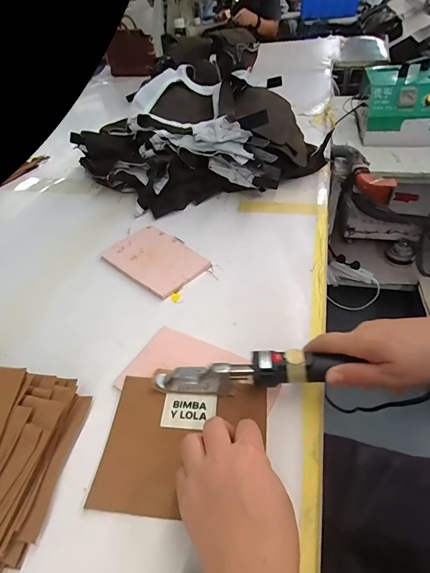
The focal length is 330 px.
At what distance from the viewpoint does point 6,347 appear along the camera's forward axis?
46.7cm

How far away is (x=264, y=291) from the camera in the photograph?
1.673ft

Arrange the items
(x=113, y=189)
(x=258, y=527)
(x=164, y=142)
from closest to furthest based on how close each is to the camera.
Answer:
1. (x=258, y=527)
2. (x=164, y=142)
3. (x=113, y=189)

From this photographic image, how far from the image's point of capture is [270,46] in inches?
63.22

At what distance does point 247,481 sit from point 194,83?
87.8cm

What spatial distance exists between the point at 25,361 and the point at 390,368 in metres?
0.434

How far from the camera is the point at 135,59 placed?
1.685 meters

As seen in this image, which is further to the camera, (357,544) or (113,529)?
(357,544)

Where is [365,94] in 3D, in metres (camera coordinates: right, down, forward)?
(0.564, -0.718, 1.249)

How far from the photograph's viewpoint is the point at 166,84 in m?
0.778

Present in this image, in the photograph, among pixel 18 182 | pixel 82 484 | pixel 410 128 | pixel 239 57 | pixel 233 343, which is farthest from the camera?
pixel 239 57

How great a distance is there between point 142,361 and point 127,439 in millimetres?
95

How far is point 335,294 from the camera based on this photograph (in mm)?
1398

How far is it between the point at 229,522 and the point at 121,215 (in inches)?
23.81

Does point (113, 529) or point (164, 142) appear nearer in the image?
point (113, 529)

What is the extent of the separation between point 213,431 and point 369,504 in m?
0.284

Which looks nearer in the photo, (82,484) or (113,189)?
(82,484)

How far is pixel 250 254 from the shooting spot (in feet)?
1.890

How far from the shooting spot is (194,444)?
11.43 inches

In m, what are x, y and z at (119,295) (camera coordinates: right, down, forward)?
(-0.152, 0.014, 0.528)

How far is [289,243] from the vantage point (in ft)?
1.903

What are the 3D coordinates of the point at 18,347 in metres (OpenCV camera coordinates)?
(-0.275, 0.085, 0.465)

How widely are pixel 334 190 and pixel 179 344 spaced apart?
0.906m
